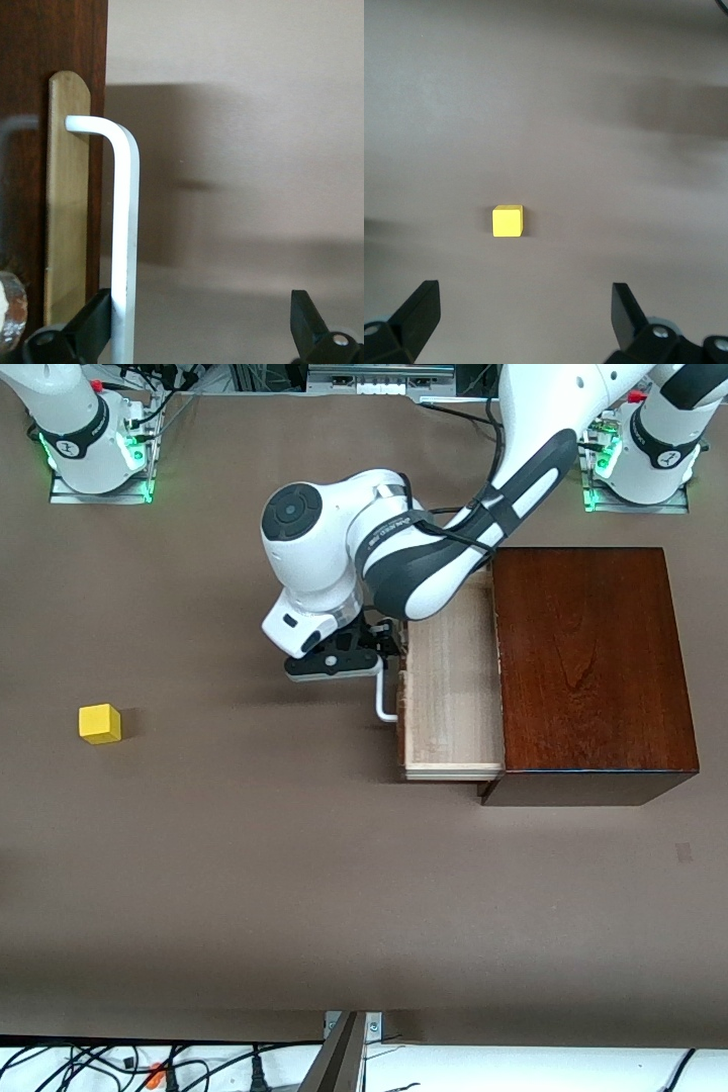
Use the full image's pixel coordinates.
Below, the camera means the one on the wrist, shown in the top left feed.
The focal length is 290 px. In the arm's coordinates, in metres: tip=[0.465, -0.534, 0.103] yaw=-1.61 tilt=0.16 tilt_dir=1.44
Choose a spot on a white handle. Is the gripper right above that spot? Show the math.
White handle: at (123, 235)
Spot straight below the gripper: (231, 243)
Error right in the picture: about -0.031 m
Error up in the picture: about 0.042 m
Picture right, in the arm's axes = (cos(yaw), sin(yaw)) = (cos(-1.61), sin(-1.61)) = (-0.039, -0.999)
Picture up, in the arm's axes = (-sin(yaw), cos(yaw)) = (0.999, -0.039)
Move = error right * picture right + error up * picture up = -0.031 * (-0.039, -0.999) + 0.042 * (0.999, -0.039) = (0.043, 0.029) m
New position = tip + move = (0.465, -0.534) + (0.043, 0.029) = (0.508, -0.505) m
Length of the move = sqrt(0.043^2 + 0.029^2) = 0.052 m
Lined up (within 0.02 m)? 0.052 >= 0.02, so no
